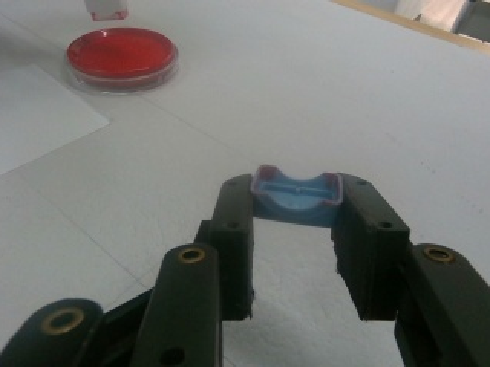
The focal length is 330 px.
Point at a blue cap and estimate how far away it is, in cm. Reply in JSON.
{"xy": [297, 196], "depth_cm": 8.3}
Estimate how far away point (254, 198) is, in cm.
8.2
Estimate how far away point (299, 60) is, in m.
0.295
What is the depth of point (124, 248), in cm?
15.1
